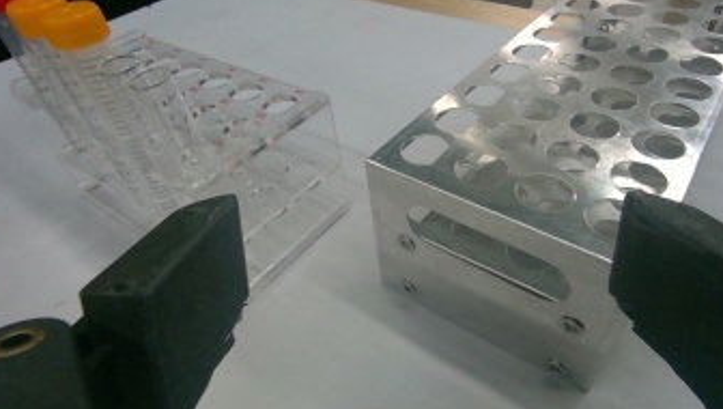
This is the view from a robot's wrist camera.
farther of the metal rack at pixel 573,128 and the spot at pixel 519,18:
The spot at pixel 519,18.
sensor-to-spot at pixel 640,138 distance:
17 cm.
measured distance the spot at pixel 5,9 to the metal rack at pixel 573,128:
24 cm.
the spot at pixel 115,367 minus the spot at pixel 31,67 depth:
-17 cm.
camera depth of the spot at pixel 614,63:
21 cm.
